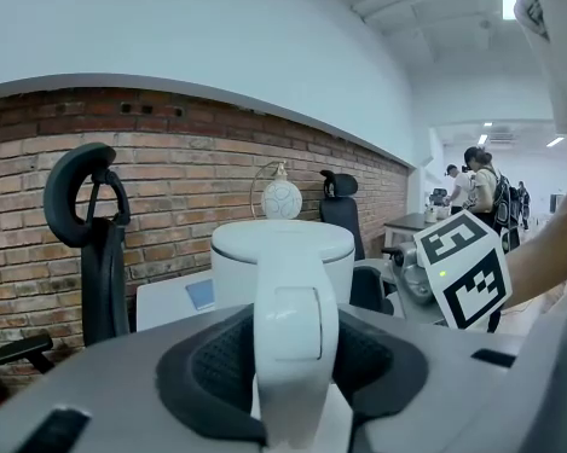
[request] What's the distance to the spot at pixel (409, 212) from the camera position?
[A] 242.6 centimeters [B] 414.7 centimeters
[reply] [A]
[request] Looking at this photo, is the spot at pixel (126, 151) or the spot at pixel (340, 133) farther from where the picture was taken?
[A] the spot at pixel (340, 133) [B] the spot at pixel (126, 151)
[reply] [A]
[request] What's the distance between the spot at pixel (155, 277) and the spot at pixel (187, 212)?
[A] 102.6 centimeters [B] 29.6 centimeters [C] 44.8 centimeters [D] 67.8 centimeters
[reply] [B]
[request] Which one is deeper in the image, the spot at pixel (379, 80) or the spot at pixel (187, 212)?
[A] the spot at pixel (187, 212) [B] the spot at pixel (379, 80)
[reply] [B]
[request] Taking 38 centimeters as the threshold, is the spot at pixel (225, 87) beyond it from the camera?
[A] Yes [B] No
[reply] [A]
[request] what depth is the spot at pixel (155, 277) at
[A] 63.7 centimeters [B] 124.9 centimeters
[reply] [A]
